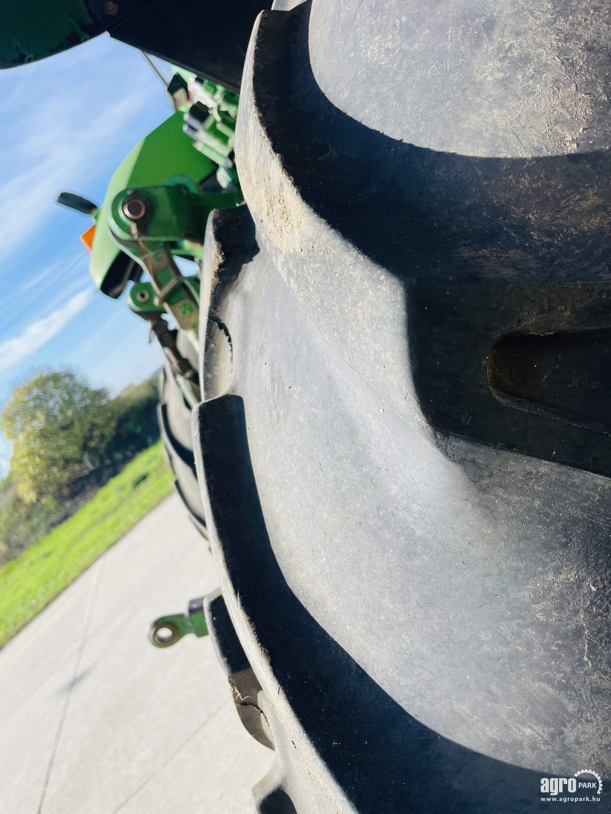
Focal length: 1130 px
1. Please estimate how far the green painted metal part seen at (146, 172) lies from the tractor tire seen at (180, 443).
1.07 m.
